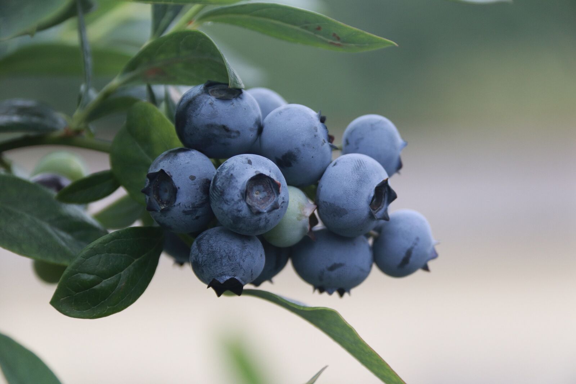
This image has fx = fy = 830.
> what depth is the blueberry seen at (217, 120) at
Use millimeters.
146
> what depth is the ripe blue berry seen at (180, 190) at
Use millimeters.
142
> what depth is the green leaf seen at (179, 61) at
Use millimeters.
158
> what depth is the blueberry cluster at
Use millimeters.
142
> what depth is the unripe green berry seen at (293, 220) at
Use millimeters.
150
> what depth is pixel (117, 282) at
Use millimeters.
148
